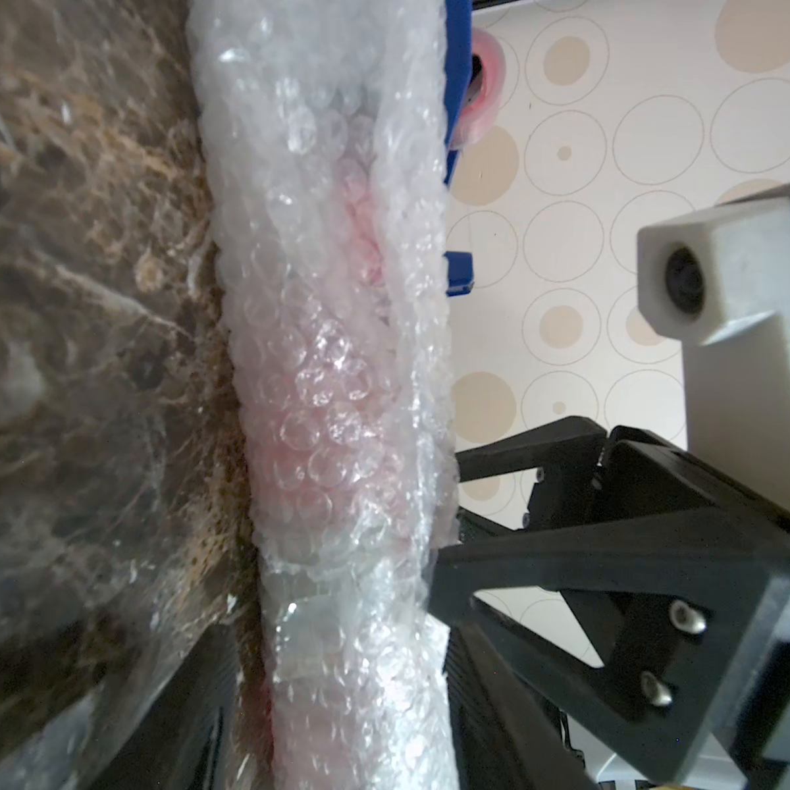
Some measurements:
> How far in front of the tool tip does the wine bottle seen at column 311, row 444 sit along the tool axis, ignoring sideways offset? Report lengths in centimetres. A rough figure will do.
3
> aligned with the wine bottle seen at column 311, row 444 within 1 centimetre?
no
